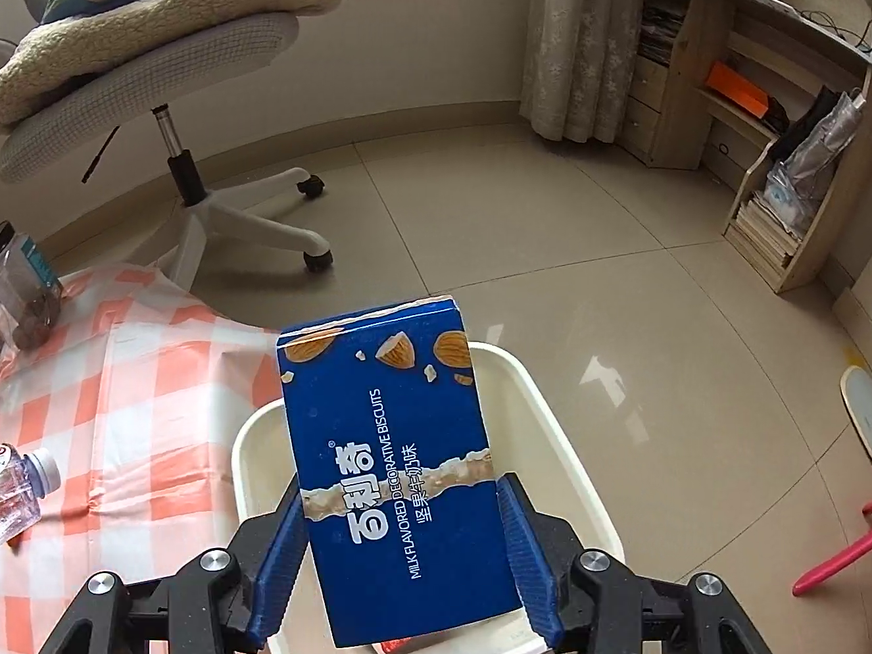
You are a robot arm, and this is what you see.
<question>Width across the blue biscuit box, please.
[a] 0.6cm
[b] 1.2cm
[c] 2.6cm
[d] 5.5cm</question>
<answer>[d] 5.5cm</answer>
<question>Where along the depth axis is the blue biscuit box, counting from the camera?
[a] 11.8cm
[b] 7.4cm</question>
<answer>[a] 11.8cm</answer>
